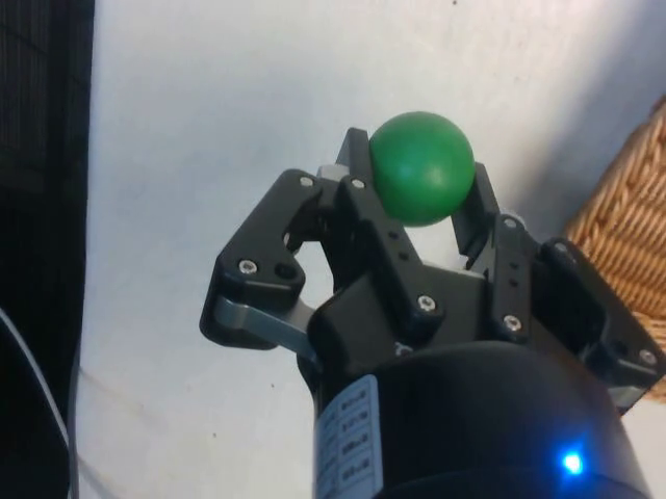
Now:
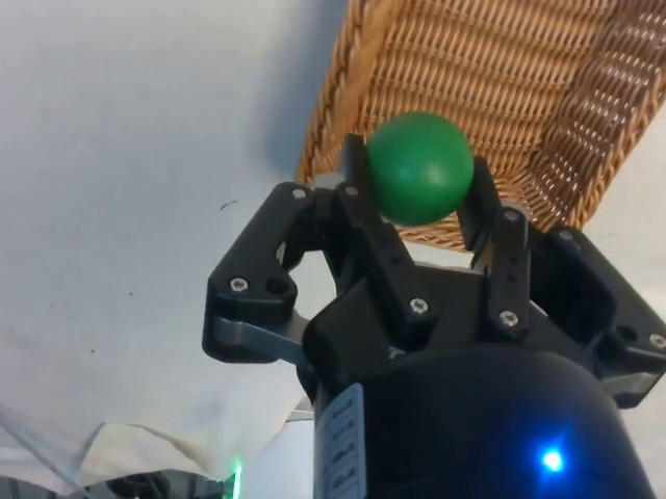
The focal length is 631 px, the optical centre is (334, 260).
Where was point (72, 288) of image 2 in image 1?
[216, 374]
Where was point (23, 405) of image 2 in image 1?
[126, 480]
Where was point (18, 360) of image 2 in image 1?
[136, 436]
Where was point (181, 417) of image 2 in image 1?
out of view
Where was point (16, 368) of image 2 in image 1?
[131, 443]
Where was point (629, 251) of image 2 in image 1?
out of view
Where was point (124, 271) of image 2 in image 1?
[274, 365]
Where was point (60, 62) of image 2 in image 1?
[279, 166]
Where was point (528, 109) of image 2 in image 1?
out of view
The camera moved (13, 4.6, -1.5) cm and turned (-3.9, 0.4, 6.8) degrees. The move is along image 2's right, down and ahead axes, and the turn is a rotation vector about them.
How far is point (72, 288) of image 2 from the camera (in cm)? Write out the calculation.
Match in image 1: (216, 374)
Lens distortion: small
Corrected for the turn = (216, 374) rotated by (3.9, -0.4, -6.8) degrees = (224, 344)
Shift in x = 224 - 72 = 152 px
Pixels from centre = 224 - 334 = -110 px
Depth = (focal length * move right - pixels from centre * move ahead) / shift = (631 * 13 - (-110) * (-1.5)) / 152 = (8203 - 165) / 152 = 8038 / 152 = 52.9 cm
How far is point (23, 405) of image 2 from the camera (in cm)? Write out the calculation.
Match in image 1: (126, 480)
Lens distortion: small
Corrected for the turn = (126, 480) rotated by (3.9, -0.4, -6.8) degrees = (150, 456)
Shift in x = 150 - 23 = 127 px
Pixels from centre = 150 - 334 = -184 px
Depth = (focal length * move right - pixels from centre * move ahead) / shift = (631 * 13 - (-184) * (-1.5)) / 127 = (8203 - 276) / 127 = 7927 / 127 = 62.4 cm
